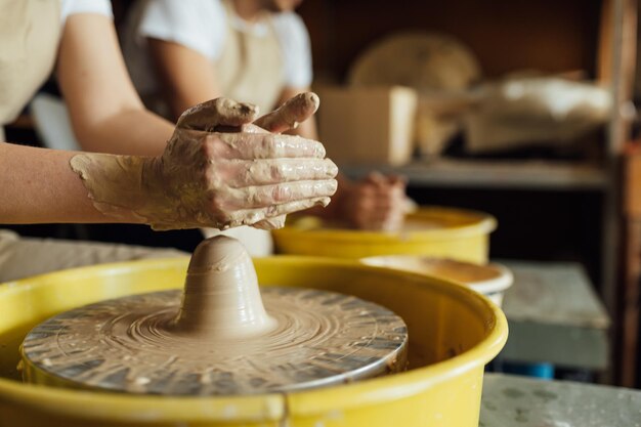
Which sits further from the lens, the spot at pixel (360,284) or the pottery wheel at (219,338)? spot at pixel (360,284)
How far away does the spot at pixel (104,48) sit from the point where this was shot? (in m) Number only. 0.984
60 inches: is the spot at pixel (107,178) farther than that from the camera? no
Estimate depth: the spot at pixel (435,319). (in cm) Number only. 84.8
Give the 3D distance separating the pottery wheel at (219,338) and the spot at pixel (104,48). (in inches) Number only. 15.0
